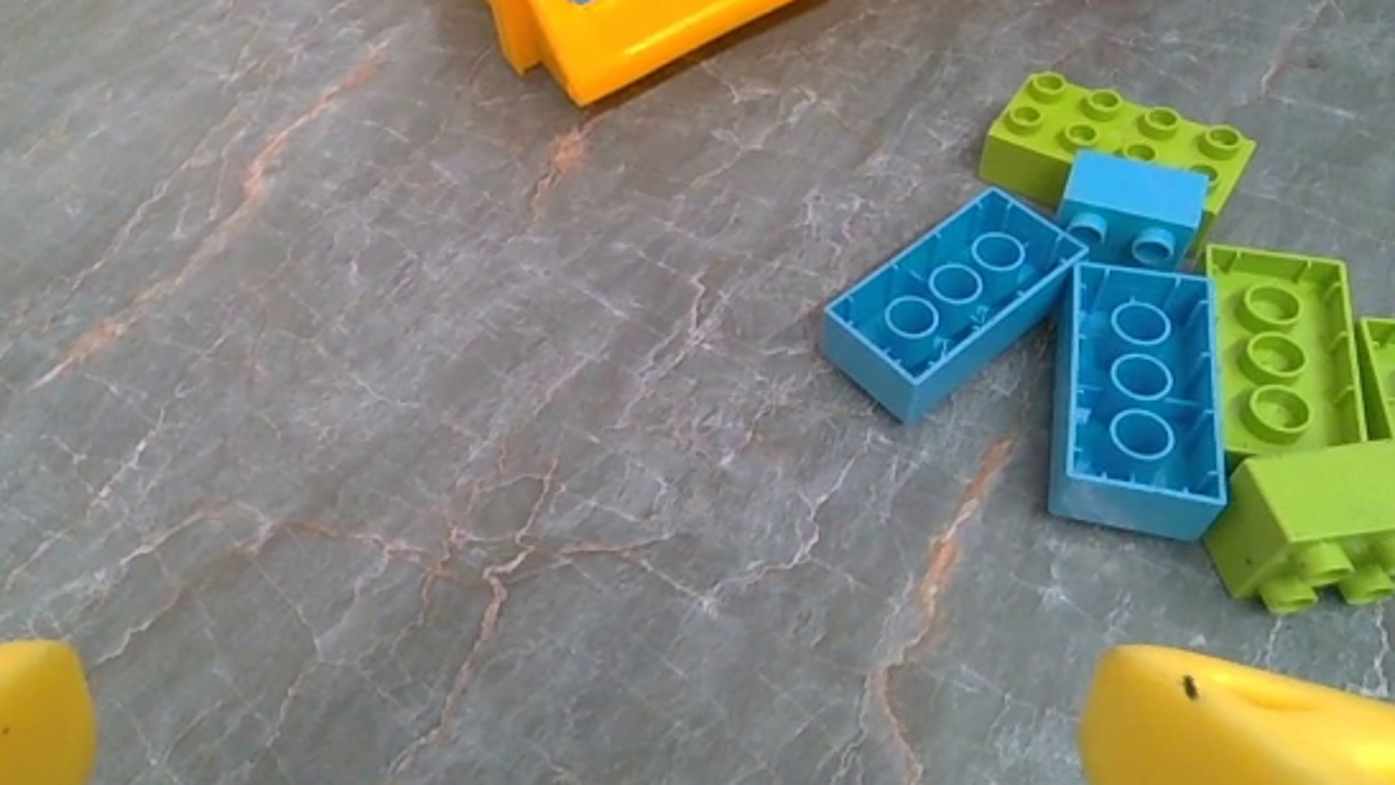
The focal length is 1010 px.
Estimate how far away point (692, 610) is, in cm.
23.9
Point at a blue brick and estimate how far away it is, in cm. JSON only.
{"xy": [1136, 210], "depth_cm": 25.2}
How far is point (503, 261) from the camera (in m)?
0.316
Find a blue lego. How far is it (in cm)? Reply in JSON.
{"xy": [978, 281], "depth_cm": 25.6}
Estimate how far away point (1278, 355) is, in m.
0.247
